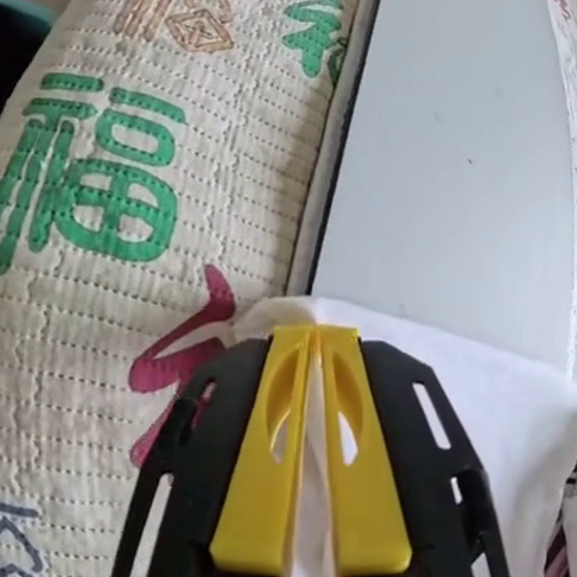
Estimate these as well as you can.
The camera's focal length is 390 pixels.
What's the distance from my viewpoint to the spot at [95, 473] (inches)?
5.6 in.

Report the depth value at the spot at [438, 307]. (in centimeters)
25.8 cm.

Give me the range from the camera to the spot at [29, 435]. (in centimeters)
13.3 cm.

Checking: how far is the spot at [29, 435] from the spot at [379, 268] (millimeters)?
199 mm.

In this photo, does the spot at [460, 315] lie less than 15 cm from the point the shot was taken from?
No.

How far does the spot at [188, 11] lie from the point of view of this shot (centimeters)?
19.6 cm.

